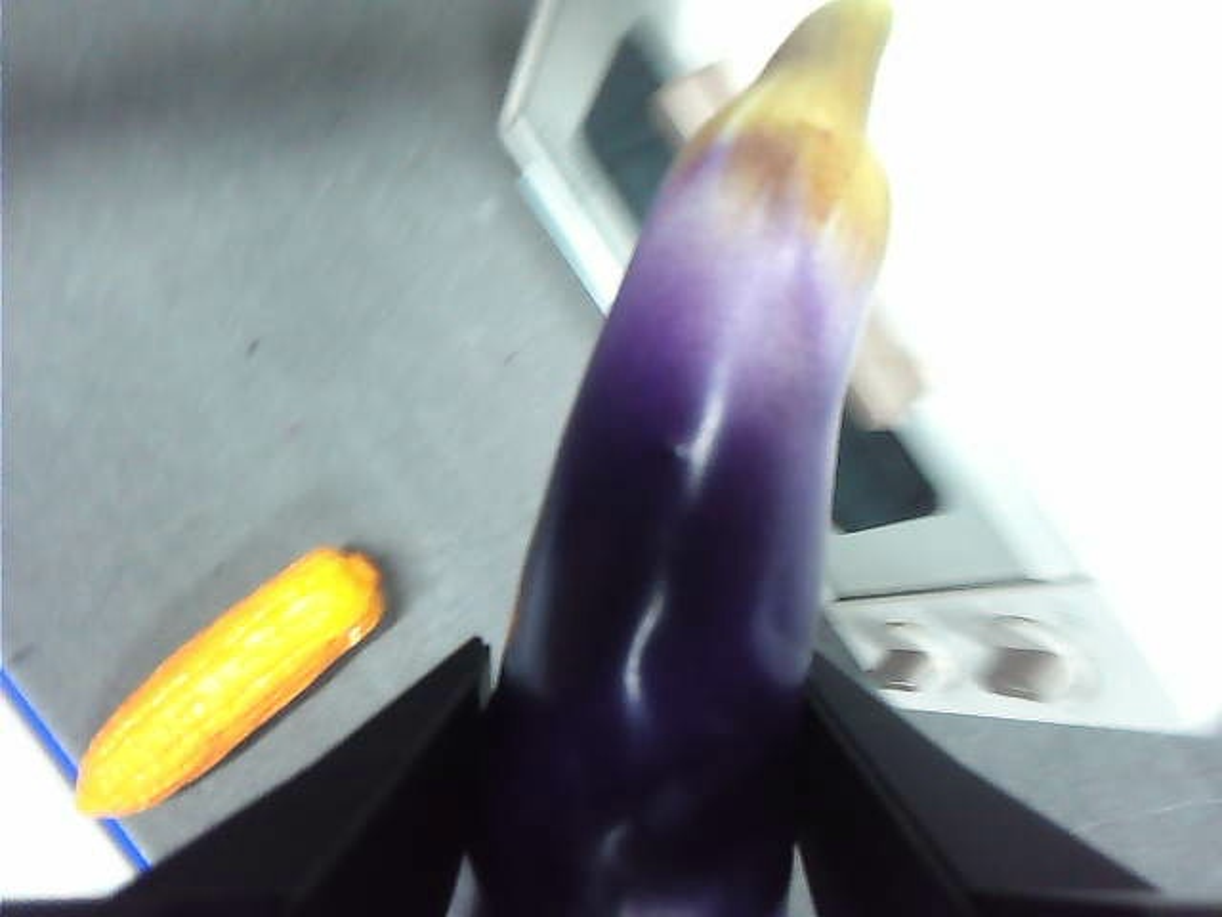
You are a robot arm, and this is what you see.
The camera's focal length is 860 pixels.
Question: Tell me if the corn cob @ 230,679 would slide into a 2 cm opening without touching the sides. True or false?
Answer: False.

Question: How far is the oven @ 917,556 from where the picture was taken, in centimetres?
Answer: 35.7 cm.

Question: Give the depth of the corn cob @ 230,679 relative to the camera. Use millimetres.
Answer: 335 mm.

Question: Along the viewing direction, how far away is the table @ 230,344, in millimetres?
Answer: 400 mm.

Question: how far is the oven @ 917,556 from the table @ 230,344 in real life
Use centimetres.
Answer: 32.0 cm.

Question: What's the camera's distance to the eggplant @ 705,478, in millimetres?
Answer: 100 mm.

